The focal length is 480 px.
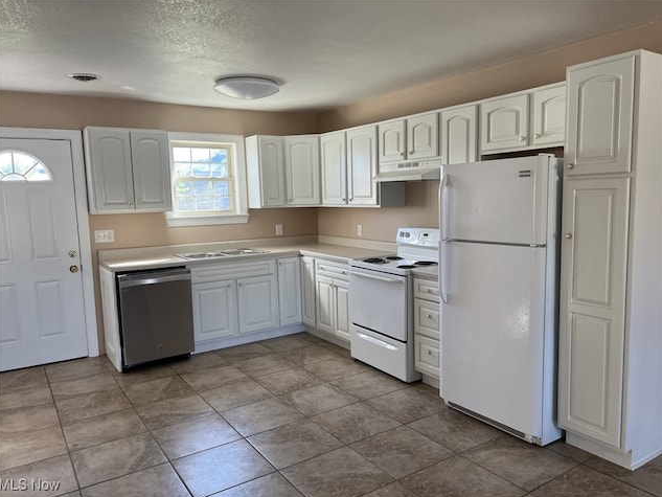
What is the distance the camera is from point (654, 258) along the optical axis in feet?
8.16

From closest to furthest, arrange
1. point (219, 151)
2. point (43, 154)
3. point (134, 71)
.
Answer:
point (134, 71) → point (43, 154) → point (219, 151)

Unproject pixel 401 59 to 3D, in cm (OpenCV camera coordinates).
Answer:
(49, -134, 339)

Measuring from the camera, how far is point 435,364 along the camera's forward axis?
348 cm

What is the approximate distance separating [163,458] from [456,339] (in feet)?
6.26

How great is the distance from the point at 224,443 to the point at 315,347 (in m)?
1.85

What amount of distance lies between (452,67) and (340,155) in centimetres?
146

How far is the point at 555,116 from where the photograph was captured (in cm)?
295

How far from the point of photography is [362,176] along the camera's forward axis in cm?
450

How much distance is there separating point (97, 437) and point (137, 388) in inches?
30.6

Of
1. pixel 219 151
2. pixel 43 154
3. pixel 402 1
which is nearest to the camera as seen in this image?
pixel 402 1

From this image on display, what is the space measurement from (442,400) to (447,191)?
1.47 metres

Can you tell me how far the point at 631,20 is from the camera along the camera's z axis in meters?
2.73

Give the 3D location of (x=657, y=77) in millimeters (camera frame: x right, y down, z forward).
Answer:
(1601, -837, 2362)

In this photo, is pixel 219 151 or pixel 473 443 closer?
pixel 473 443

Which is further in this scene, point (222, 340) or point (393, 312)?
point (222, 340)

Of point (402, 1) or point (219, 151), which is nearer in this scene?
point (402, 1)

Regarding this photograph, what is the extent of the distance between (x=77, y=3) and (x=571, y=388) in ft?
10.6

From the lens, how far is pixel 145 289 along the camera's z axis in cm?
407

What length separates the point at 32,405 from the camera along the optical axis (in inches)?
137

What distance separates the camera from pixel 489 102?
331 centimetres

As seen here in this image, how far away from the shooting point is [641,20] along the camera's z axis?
273cm

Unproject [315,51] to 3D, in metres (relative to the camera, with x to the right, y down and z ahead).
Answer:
(-0.10, -1.29, 3.14)
